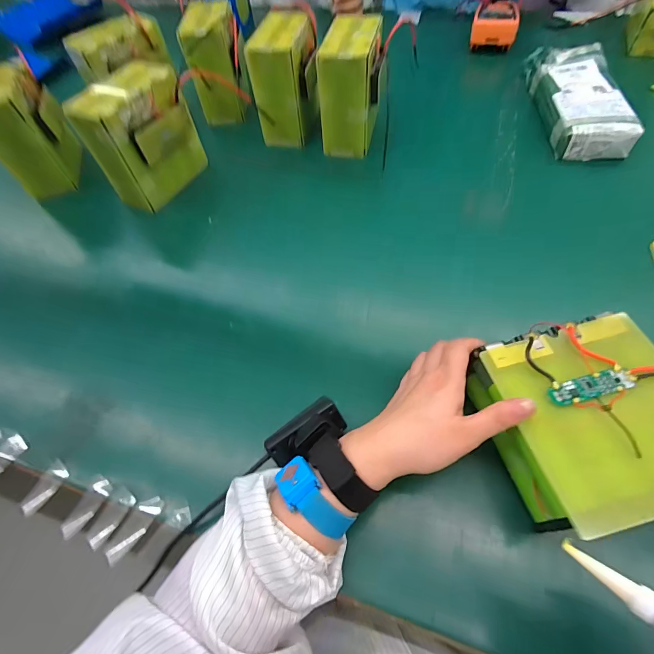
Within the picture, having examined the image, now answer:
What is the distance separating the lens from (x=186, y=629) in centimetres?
22.6

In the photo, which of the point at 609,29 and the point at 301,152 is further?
the point at 609,29

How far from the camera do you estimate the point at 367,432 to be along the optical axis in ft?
0.919

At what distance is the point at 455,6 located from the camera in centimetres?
86.3

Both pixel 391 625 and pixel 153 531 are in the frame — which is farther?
pixel 391 625

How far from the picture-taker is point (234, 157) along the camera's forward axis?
0.630m

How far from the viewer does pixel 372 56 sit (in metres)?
0.493

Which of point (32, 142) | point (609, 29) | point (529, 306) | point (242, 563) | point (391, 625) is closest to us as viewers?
point (242, 563)

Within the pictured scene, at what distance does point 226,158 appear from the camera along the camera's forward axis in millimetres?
631

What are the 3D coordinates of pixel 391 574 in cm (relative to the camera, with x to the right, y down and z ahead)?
(5.1, 19.5, 28.0)

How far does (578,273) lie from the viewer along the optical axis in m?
0.435

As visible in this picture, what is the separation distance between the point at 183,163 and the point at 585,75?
66.7 cm

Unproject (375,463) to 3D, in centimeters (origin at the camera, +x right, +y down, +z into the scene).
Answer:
(3.6, 9.9, 25.9)

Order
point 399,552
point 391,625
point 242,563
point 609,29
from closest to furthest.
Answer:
1. point 242,563
2. point 399,552
3. point 391,625
4. point 609,29

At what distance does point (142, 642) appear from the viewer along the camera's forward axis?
0.706 ft

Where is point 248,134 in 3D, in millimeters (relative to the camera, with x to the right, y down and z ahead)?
(-147, -360, 664)

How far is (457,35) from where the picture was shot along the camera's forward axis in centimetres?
83.3

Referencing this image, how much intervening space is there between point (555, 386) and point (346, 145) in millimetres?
483

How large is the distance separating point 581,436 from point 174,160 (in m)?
0.606

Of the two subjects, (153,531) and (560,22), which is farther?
(560,22)

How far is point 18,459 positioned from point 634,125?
33.78 inches

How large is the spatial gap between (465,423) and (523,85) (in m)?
0.716

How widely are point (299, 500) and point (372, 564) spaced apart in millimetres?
92
